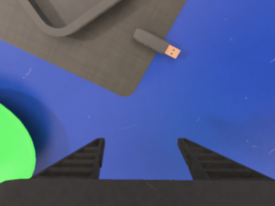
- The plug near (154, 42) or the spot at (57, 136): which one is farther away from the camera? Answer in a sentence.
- Checking the plug near (154, 42) against the spot at (57, 136), the farther from the camera turns out to be the spot at (57, 136).
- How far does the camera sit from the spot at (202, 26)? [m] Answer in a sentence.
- The depth of the spot at (202, 26) is 0.170 metres.
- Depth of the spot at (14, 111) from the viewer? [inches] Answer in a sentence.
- Measured from the camera, the spot at (14, 111) is 7.3 inches away.
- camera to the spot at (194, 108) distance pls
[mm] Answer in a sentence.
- The spot at (194, 108) is at a depth of 203 millimetres.
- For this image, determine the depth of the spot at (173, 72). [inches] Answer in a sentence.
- From where the picture was taken, the spot at (173, 72) is about 7.3 inches away.
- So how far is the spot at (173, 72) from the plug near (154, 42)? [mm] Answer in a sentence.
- Measured in 3D, the distance from the spot at (173, 72) to the plug near (154, 42) is 39 millimetres.
